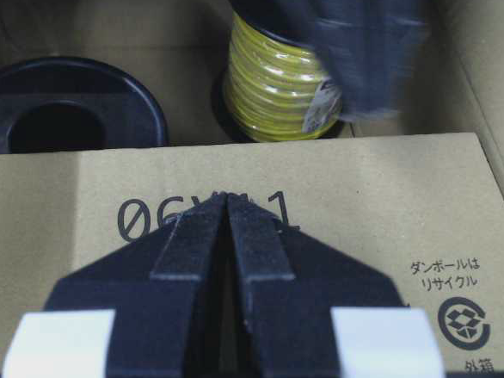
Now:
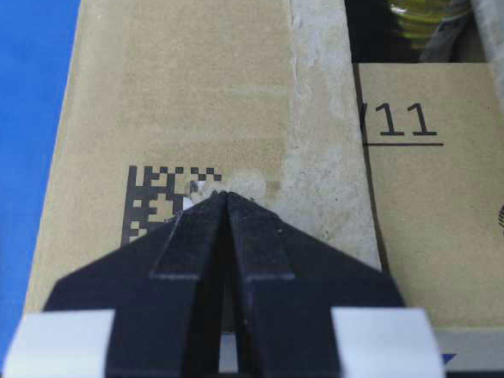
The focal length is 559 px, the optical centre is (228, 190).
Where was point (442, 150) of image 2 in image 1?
hidden
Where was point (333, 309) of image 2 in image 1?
on the gripper
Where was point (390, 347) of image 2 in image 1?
on the gripper
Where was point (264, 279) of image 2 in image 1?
on the gripper
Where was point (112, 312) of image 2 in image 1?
on the gripper
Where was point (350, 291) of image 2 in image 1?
on the gripper
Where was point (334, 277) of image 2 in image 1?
on the gripper
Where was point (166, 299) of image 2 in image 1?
on the gripper
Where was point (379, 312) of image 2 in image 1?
on the gripper
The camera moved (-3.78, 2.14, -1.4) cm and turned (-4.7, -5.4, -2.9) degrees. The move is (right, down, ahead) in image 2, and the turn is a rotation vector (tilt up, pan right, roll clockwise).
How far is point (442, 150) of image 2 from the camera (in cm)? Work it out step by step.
Match in image 1: hidden, so can't triangulate
Depth by eye ≈ 21.7 cm
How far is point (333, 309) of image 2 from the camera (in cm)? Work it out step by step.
Match in image 1: it moves with the camera, so can't triangulate
Depth by eye ≈ 8.5 cm
